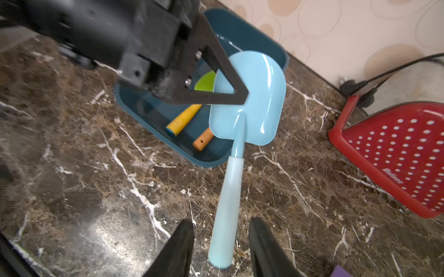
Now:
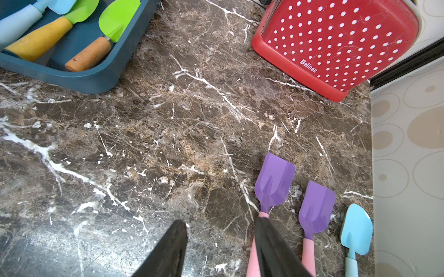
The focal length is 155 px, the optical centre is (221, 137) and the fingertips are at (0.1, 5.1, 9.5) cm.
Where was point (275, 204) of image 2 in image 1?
out of view
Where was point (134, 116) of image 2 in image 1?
[217, 190]
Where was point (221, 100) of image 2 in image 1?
[291, 188]
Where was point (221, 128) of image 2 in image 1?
[288, 219]
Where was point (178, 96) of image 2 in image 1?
[254, 177]
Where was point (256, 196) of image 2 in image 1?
out of view
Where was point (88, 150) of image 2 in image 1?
[180, 214]
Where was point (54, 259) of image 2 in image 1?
out of view
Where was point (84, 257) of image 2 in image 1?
out of view
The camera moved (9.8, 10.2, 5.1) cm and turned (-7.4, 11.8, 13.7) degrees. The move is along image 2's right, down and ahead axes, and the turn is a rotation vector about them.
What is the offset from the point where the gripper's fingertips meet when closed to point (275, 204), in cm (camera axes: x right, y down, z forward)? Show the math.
In image 1: out of view, so can't triangulate
Depth ≈ 29.4 cm
Right of the camera ≈ 10.4 cm
Down from the camera ≈ 11.9 cm
Offset = (right, down, depth) - fingertips = (10.4, 11.9, 29.4) - (0.1, 5.1, 9.5) = (10.3, 6.8, 19.9) cm
Between the fingers? no
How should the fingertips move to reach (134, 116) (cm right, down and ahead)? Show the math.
In image 1: (217, 190)
Lens distortion: small
Corrected for the turn = (217, 190) rotated by (7.4, -11.8, -13.7) degrees = (196, 173)
Disparity in x = 196 - 134 = 62 px
Pixels from centre = 196 - 221 = -25 px
Depth = (focal length · move right - pixels from centre · move ahead) / disparity = (155 · 9.8 - (-25) · 5.1) / 62 = (1519 - (-127.5)) / 62 = 1646.5 / 62 = 26.6 cm
Right of the camera ≈ -14.9 cm
Down from the camera ≈ -3.4 cm
Offset = (right, down, depth) - fingertips = (-14.9, -3.4, 26.6) - (0.1, 5.1, 9.5) = (-15.0, -8.5, 17.1) cm
Between the fingers? no
